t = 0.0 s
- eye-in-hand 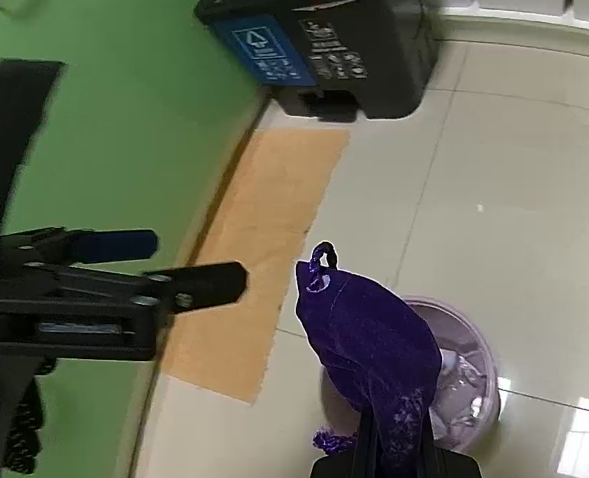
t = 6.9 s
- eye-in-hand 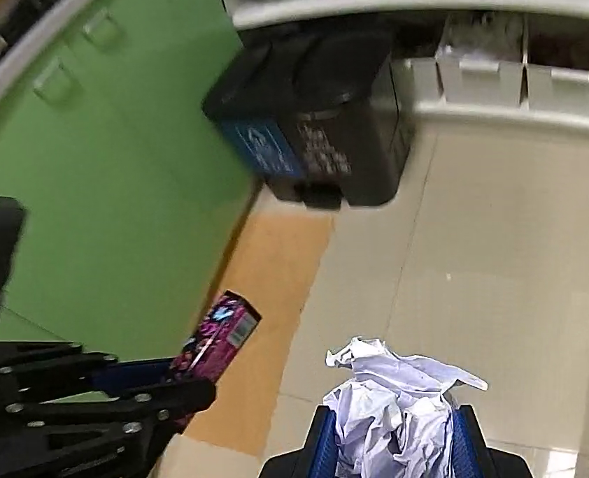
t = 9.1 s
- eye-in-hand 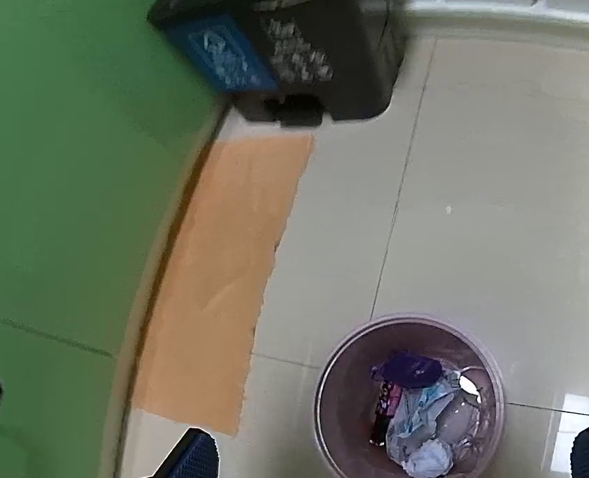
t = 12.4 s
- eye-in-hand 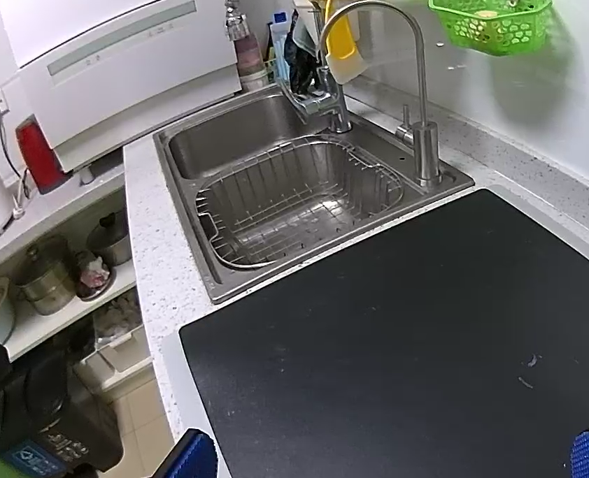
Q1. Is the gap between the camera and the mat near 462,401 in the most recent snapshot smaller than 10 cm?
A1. Nope

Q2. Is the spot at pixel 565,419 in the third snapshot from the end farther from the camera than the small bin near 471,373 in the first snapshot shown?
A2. Yep

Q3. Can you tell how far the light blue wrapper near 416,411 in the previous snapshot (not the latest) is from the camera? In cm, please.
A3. Approx. 48.9 cm

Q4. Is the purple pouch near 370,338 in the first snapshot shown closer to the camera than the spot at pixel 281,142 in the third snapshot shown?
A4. Yep

